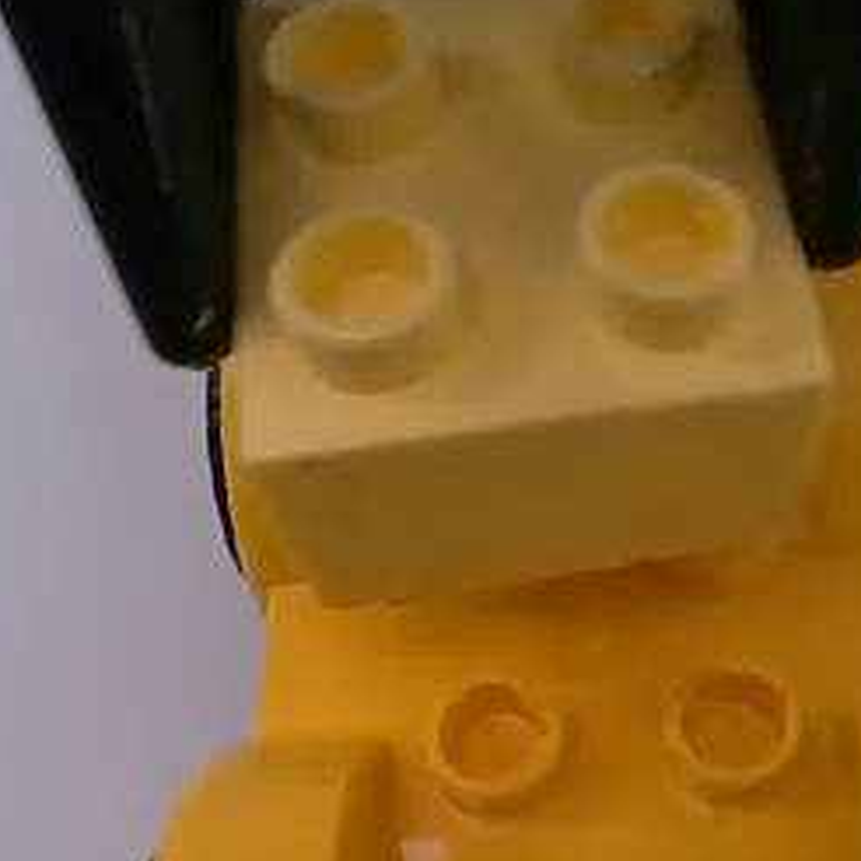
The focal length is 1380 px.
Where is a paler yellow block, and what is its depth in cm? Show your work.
Pixel: (533, 351)
Endpoints: (248, 309), (787, 225)
Size in the image = sqrt((787 - 248)^2 + (309 - 225)^2) = 546 px
True size: about 3.0 cm
Depth = focal length * true size / size in the image = 1380 * 3.0 / 546 = 7.6 cm
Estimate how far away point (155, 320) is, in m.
0.074
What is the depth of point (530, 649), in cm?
9.9
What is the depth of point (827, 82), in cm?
7.2
